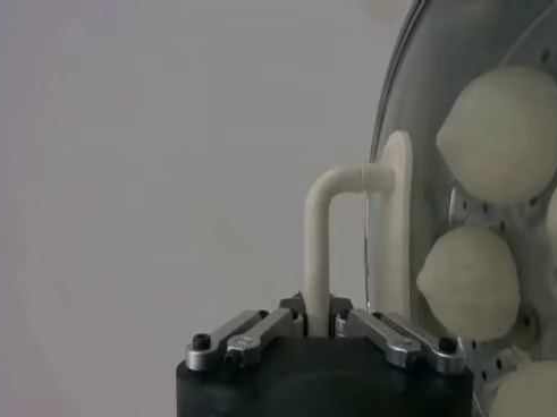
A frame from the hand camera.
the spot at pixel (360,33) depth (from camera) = 52 centimetres
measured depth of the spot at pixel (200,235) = 51 centimetres
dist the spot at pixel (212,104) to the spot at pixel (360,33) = 23 centimetres
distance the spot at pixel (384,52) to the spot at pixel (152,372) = 54 centimetres
